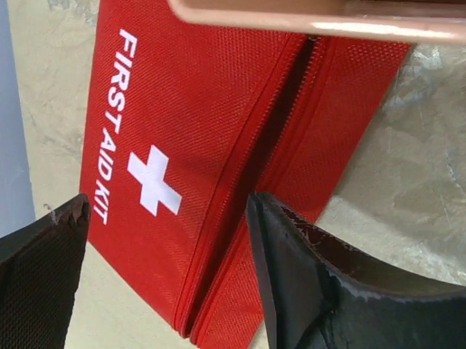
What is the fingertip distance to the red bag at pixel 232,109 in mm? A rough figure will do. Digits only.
41
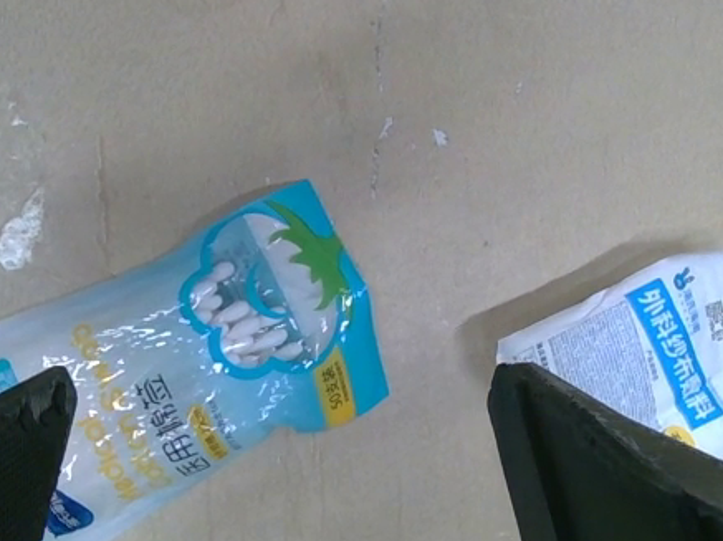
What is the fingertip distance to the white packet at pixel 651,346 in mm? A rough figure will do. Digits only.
190
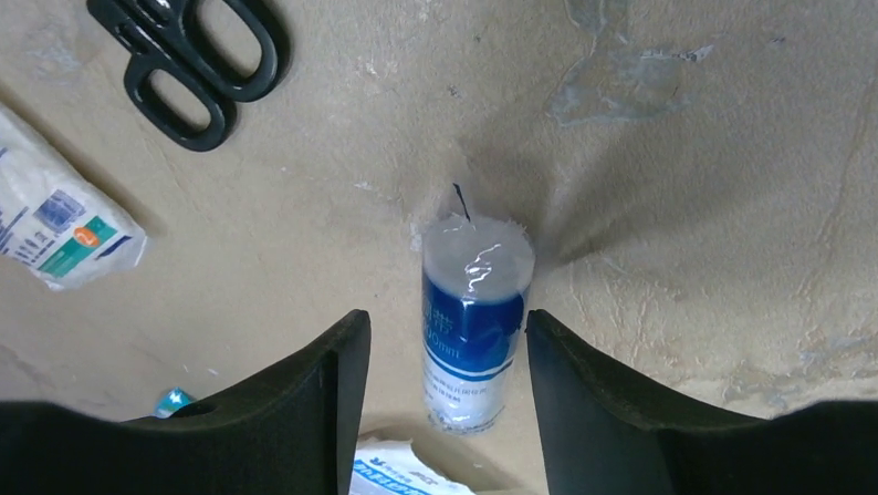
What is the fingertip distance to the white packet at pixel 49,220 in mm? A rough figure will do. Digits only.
170
